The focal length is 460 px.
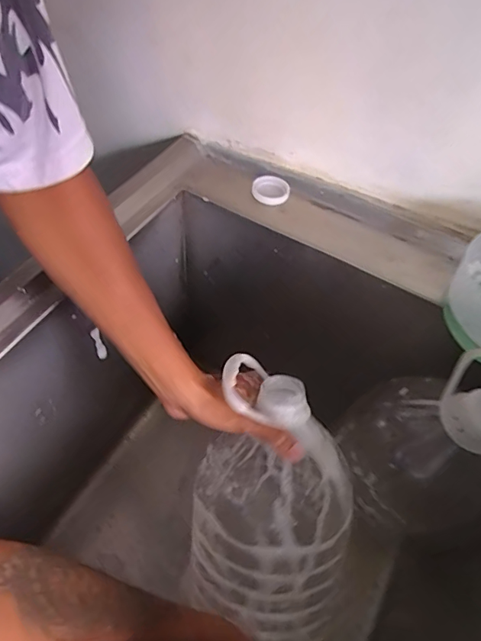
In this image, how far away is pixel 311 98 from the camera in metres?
0.515

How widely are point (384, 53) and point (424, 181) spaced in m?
0.143

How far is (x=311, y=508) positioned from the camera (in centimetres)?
42.7

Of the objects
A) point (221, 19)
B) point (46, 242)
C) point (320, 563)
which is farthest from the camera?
point (221, 19)

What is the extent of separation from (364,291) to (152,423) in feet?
1.478

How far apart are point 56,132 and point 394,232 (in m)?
0.386

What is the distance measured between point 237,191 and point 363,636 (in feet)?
2.043

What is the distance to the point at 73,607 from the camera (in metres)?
0.345

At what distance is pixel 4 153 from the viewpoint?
13.09 inches

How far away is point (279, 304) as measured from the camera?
0.607 metres

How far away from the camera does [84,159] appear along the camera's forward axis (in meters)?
0.346

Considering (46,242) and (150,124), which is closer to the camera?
(46,242)

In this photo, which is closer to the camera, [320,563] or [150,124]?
[320,563]

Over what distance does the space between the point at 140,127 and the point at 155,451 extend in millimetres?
497

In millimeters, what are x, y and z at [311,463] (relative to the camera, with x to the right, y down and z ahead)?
(66, 133, 432)

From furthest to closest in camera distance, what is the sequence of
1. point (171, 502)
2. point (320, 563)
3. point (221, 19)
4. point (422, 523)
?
point (171, 502) → point (422, 523) → point (221, 19) → point (320, 563)

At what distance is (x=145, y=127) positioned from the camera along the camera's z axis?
61.4 centimetres

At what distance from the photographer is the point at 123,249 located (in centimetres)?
40.6

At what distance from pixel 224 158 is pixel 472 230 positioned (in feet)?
1.043

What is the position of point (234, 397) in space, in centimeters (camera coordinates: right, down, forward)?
(-0.5, 6.9, 41.5)

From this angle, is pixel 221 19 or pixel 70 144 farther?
pixel 221 19

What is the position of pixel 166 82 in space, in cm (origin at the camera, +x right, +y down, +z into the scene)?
(-9.2, -29.4, 57.2)

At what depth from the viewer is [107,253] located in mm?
389
